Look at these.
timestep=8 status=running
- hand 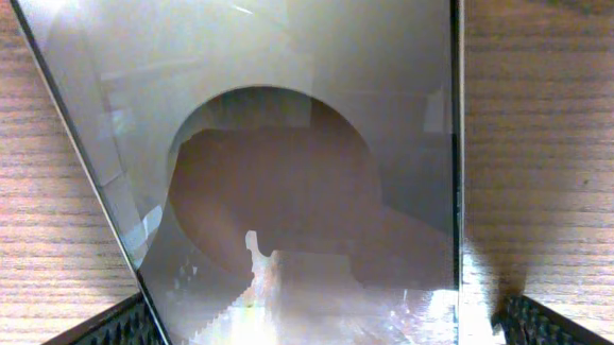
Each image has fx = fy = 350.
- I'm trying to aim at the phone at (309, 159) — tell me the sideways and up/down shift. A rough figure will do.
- left 6mm / up 47mm
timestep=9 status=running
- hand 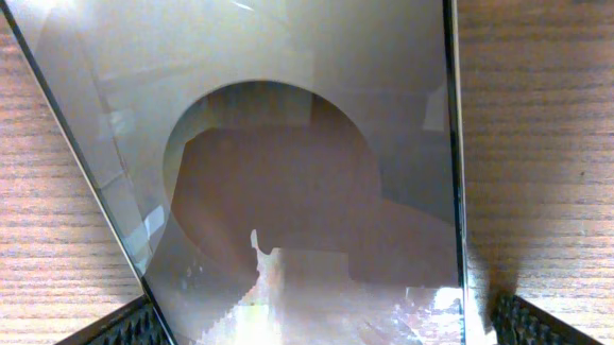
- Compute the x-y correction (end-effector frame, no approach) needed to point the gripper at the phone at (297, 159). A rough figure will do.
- left 9mm / up 45mm
